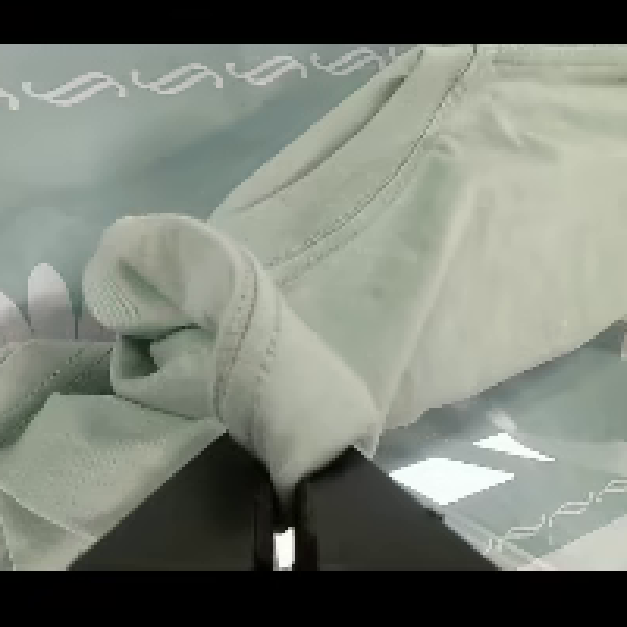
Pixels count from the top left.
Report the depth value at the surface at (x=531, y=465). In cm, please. about 36.8 centimeters
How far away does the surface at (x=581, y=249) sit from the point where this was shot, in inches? about 13.4 inches
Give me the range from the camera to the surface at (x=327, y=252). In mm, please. about 289 millimeters
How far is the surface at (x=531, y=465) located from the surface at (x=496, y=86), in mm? about 179 millimeters
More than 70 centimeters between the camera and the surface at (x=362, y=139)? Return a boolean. false
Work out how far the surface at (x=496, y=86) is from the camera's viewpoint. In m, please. about 0.319 meters
